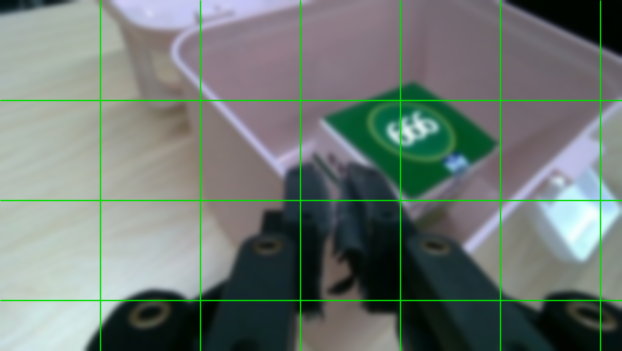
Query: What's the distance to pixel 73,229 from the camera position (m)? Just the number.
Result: 0.230
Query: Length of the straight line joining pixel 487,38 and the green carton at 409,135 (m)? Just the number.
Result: 0.111
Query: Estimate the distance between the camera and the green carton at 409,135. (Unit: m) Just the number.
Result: 0.211
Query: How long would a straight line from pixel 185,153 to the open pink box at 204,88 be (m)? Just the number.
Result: 0.163
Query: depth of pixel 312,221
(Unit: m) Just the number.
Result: 0.078
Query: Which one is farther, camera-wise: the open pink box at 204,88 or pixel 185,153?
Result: pixel 185,153
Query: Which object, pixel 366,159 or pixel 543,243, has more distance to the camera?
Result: pixel 543,243
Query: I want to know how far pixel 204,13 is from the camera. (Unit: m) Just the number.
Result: 0.188
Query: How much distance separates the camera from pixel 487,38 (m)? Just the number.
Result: 0.254
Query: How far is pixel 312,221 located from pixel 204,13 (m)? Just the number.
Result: 0.160
